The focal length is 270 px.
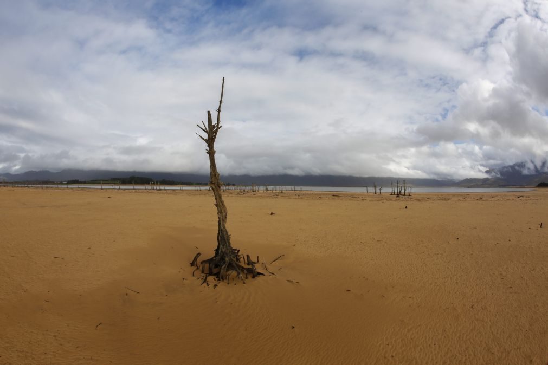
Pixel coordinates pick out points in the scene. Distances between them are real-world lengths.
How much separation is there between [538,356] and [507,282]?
102 inches

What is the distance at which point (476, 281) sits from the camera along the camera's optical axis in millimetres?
5883

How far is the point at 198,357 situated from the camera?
3.56 metres

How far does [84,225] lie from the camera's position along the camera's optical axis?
1031 cm

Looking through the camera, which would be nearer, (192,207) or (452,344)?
(452,344)

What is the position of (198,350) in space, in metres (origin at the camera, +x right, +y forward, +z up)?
(-1.04, 3.72, -2.31)

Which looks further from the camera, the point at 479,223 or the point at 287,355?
the point at 479,223

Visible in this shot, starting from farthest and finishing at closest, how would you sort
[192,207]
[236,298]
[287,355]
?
[192,207]
[236,298]
[287,355]

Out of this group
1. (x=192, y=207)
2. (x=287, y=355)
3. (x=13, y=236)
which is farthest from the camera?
(x=192, y=207)

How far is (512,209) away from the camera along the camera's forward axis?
54.7 ft

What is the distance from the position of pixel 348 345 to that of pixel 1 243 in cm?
919

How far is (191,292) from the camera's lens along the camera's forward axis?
5332 mm

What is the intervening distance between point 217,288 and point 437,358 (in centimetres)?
387

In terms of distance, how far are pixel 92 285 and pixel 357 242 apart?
24.9 feet

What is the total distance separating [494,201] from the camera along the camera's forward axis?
2442cm

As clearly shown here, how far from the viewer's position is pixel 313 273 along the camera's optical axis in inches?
266

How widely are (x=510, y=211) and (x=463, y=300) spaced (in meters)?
14.9

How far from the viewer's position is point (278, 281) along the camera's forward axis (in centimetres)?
598

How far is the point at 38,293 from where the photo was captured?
15.6 feet

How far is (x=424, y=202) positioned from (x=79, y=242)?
93.3ft

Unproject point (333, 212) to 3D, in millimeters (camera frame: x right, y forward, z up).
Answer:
(3804, 17188, -1919)

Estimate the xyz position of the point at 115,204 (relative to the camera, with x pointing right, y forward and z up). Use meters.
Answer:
(-11.55, 19.59, -1.60)

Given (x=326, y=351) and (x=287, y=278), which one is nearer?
(x=326, y=351)
